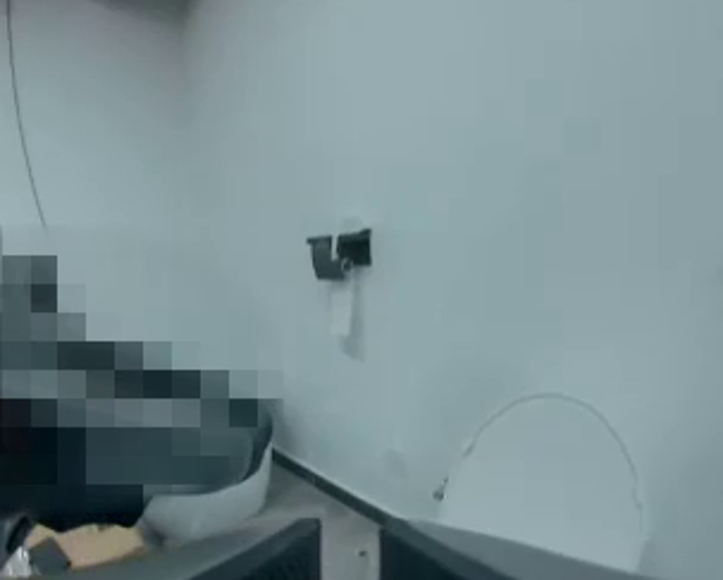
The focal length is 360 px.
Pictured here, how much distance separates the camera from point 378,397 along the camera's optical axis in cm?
117.8

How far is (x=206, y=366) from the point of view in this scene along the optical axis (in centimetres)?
181.3

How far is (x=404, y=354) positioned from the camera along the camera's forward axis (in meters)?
1.080

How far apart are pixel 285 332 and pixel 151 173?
1098 millimetres

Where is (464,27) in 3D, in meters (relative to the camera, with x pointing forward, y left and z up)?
(0.815, -0.262, 0.670)

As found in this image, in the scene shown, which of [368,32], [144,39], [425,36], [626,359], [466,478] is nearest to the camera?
[466,478]

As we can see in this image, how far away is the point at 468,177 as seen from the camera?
0.877 metres

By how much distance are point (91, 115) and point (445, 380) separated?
1.959 metres

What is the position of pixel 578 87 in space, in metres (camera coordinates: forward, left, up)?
(0.679, -0.465, 0.446)

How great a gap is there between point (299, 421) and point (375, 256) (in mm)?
860

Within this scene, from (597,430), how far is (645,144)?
0.569m

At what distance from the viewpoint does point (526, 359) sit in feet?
2.735

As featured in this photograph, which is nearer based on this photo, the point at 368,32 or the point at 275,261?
the point at 368,32

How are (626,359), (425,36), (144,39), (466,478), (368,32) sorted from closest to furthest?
1. (466,478)
2. (626,359)
3. (425,36)
4. (368,32)
5. (144,39)

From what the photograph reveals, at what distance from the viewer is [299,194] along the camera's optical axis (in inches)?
50.88

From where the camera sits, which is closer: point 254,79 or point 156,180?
point 254,79

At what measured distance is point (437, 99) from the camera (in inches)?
35.34

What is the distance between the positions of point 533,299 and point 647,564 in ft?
2.537

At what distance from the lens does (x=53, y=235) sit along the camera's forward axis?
1326 mm

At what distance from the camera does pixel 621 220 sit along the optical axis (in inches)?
26.24

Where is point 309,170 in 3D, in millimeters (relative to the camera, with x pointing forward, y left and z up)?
(1244, 181, 423)

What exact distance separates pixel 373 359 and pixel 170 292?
1173mm

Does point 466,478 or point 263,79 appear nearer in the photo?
point 466,478
